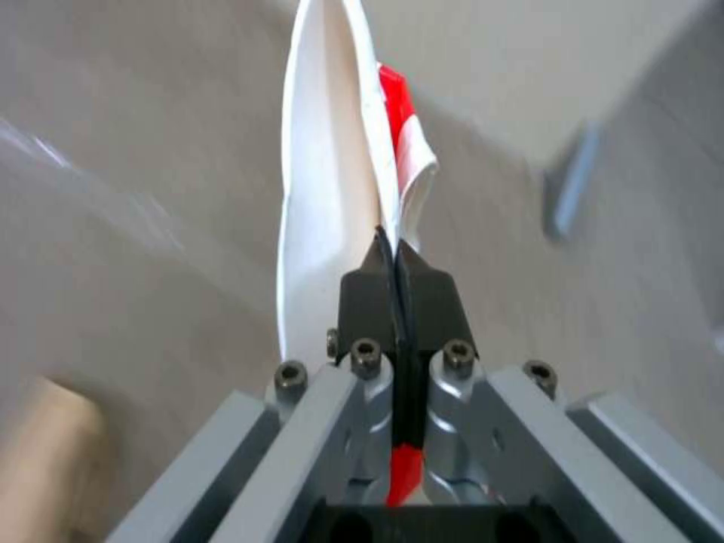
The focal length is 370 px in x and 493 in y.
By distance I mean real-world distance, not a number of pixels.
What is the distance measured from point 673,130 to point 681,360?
0.671m

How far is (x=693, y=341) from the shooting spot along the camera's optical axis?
710 millimetres

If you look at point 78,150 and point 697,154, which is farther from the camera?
point 697,154

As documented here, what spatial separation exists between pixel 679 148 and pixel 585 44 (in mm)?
688

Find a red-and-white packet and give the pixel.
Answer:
(332, 173)

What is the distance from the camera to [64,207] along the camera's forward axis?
1.415 ft

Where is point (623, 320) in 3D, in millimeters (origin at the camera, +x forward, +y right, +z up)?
(668, 469, -65)

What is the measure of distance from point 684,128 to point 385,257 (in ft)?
4.603

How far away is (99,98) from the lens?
503 mm

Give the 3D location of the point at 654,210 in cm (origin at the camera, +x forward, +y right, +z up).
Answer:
(86.2, 68.0, 10.9)

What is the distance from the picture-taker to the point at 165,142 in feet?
1.674

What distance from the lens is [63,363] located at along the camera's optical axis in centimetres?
37.0

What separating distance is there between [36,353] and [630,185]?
43.28 inches

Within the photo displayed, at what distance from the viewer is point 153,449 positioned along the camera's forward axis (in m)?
0.367

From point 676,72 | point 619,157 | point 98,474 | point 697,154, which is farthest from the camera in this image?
point 676,72

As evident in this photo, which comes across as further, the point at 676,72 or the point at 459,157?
the point at 676,72

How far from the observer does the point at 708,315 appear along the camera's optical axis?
0.760 m

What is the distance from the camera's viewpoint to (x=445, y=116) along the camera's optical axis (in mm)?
738
